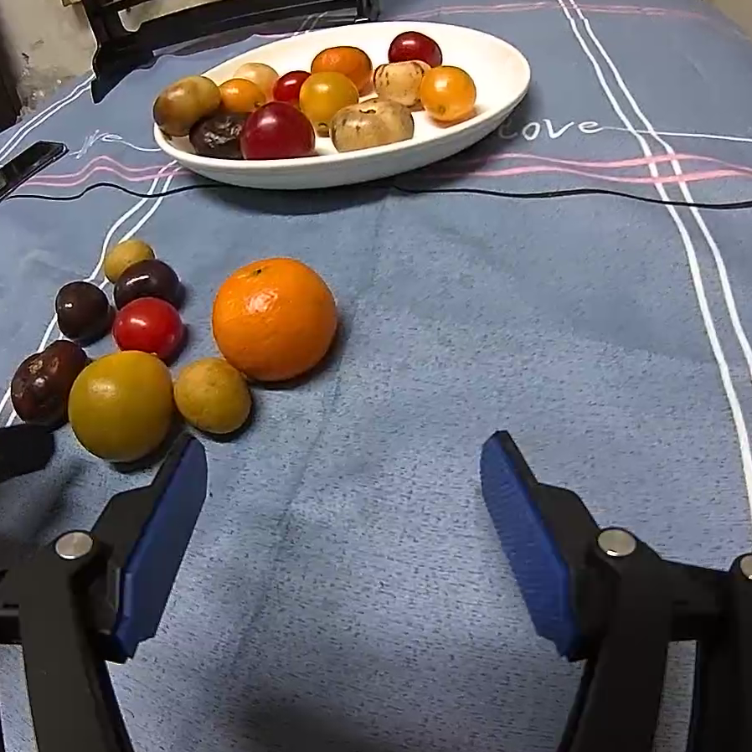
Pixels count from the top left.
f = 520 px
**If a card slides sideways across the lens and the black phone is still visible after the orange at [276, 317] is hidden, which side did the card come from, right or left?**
Right.

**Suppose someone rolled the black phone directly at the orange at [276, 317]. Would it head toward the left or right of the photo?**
Right.

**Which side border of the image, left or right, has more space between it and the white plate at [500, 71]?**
Left.

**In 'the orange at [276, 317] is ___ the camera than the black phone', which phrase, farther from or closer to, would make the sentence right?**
Closer to.

